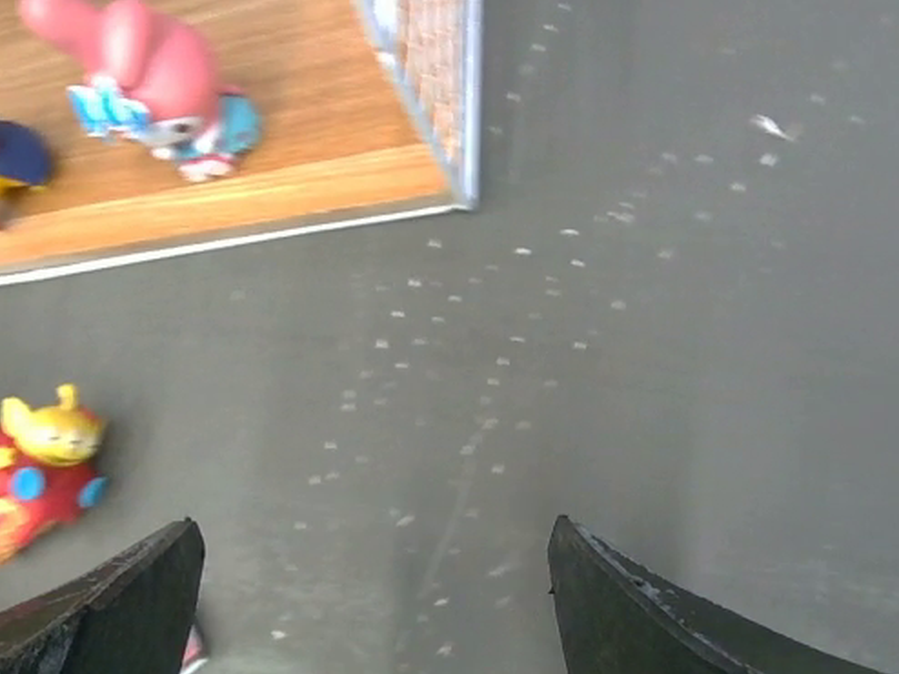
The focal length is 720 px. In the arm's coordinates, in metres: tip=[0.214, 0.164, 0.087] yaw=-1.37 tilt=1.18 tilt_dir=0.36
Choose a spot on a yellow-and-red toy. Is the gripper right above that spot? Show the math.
Yellow-and-red toy: pixel (35, 479)
Going straight down, the gripper lands at: (468, 569)
Offset right in the picture ≈ -0.140 m
Offset up in the picture ≈ 0.031 m
Picture right, in the arm's axes = (cos(yaw), sin(yaw)) = (cos(-1.37), sin(-1.37)) = (0.199, -0.980)
Picture up, in the arm's axes = (-sin(yaw), cos(yaw)) = (0.980, 0.199)
Move = offset right × picture right + offset up × picture up = -0.140 × (0.199, -0.980) + 0.031 × (0.980, 0.199) = (0.003, 0.143) m
Target = tip + move = (0.214, 0.164) + (0.003, 0.143) = (0.217, 0.307) m
Length of the move = √(0.003² + 0.143²) = 0.143 m
Lined up (within 0.02 m)? 0.143 ≥ 0.02, so no
